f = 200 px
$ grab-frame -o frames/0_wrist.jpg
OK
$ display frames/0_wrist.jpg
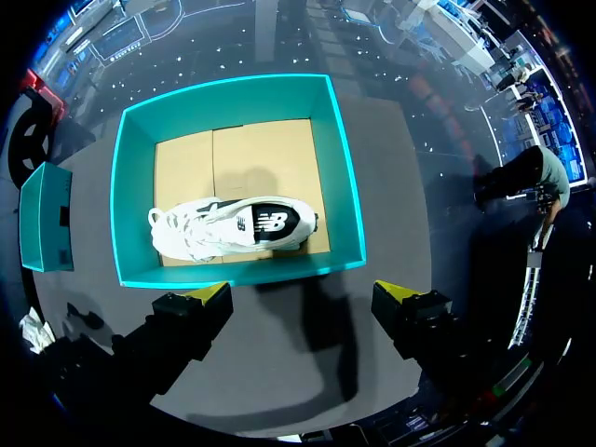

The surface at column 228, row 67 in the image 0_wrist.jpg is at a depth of 386 millimetres.
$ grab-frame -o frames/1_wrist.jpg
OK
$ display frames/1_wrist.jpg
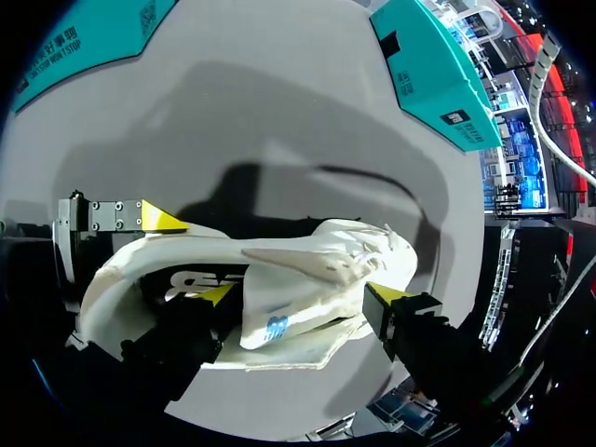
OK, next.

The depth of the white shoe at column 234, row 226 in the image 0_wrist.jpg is 263 millimetres.
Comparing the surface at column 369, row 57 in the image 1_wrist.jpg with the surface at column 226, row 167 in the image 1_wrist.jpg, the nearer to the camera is the surface at column 226, row 167 in the image 1_wrist.jpg.
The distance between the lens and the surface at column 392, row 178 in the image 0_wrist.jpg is 430 millimetres.
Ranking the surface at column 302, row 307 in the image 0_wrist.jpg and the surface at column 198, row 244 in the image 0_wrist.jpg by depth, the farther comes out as the surface at column 302, row 307 in the image 0_wrist.jpg.
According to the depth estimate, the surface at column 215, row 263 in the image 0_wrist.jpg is 342 millimetres from the camera.
